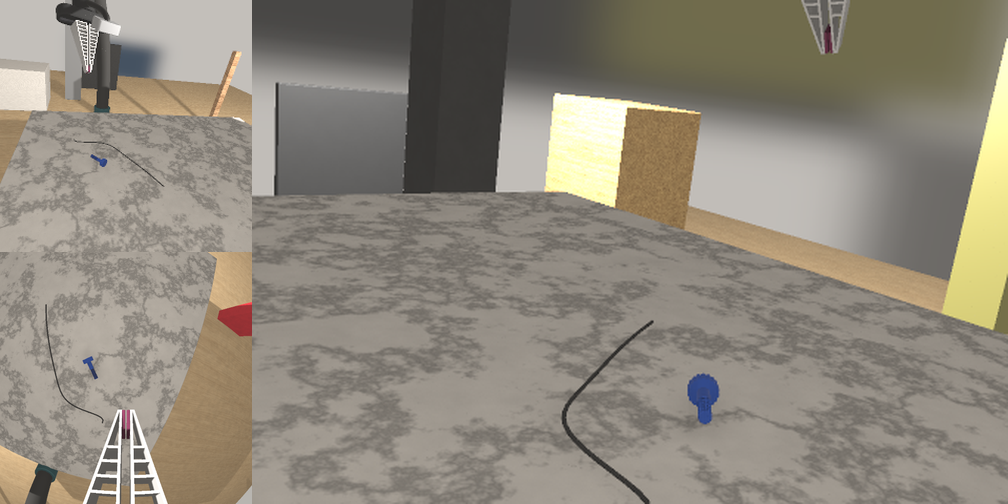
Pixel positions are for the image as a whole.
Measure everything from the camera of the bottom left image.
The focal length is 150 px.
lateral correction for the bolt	left: 9.5 centimetres
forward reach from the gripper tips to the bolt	25.3 centimetres
